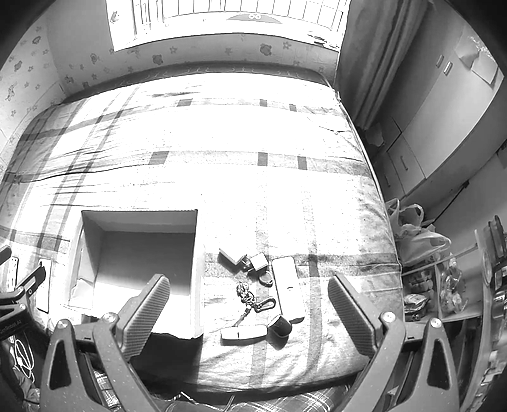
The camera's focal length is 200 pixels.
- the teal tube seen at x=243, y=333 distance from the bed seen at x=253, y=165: 42 cm.
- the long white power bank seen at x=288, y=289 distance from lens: 38 cm.
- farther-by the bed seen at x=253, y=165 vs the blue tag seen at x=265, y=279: 13 cm.
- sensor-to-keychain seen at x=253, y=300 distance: 38 cm.
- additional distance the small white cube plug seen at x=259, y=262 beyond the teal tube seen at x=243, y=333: 7 cm.
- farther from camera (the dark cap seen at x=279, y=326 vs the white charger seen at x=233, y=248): The white charger.
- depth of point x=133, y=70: 88 cm.
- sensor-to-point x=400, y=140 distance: 91 cm.
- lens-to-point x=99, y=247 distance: 38 cm.
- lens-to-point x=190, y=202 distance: 46 cm.
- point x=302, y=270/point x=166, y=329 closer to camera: Point x=166, y=329.
